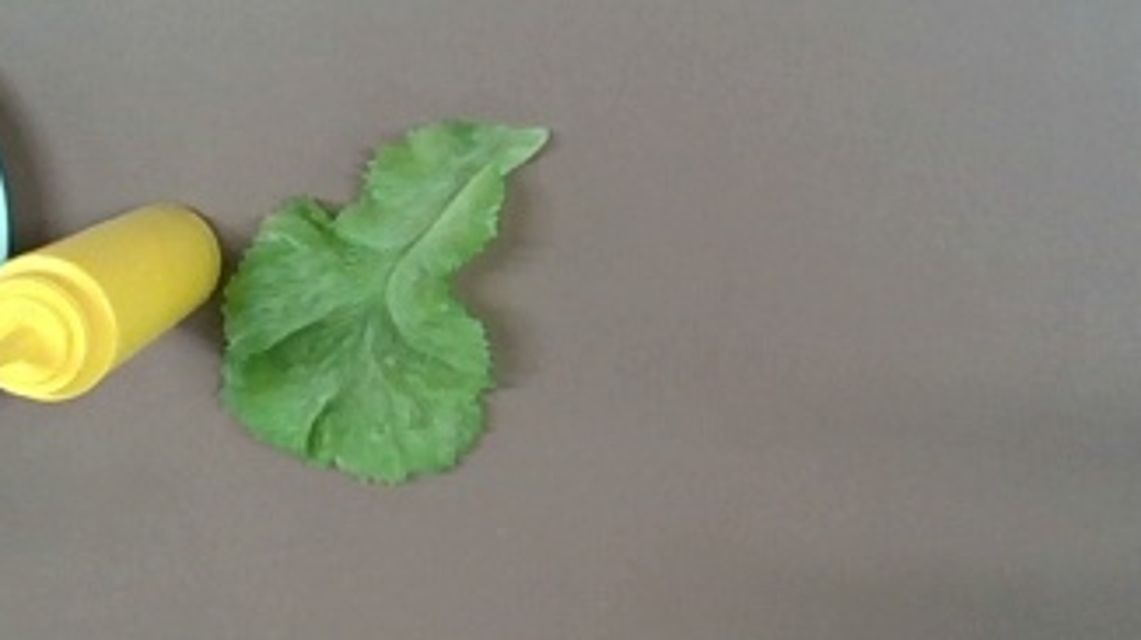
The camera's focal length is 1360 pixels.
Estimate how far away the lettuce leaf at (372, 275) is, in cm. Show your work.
Physical size ≈ 13.9 cm
Edge pixels: (331, 461), (404, 137)
Apparent size = √((404 − 331)² + (461 − 137)²) = 332 px
Distance = focal length × physical size ÷ apparent size = 1360 × 13.9 ÷ 332 = 56.9 cm
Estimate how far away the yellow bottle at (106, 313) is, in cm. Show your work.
Physical size ≈ 4.4 cm
Edge pixels: (53, 244), (136, 352)
Apparent size = √((136 − 53)² + (352 − 244)²) = 136 px
Distance = focal length × physical size ÷ apparent size = 1360 × 4.4 ÷ 136 = 44.0 cm
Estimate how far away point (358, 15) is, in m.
0.538
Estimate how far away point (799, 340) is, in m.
0.554
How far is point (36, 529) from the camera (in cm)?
59.5
